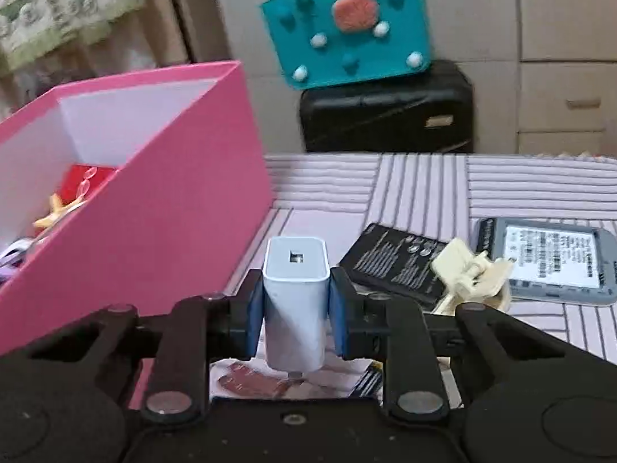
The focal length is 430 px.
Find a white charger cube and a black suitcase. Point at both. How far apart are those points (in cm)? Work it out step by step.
White charger cube: at (295, 285), depth ≈ 11.9 cm
Black suitcase: at (385, 113), depth ≈ 81.2 cm
Offset across the image ≈ 24.5 cm
Depth offset = 81.2 - 11.9 = 69.3 cm
Total distance = √(offset across the image² + depth offset²) = √(24.5² + 69.3²) = 73.5 cm
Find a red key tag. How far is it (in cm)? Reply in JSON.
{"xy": [254, 382], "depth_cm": 20.2}
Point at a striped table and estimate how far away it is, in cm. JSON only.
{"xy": [556, 188], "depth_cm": 27.8}
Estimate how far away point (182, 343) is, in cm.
7.4
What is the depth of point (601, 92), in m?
0.857
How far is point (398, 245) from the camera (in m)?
0.257
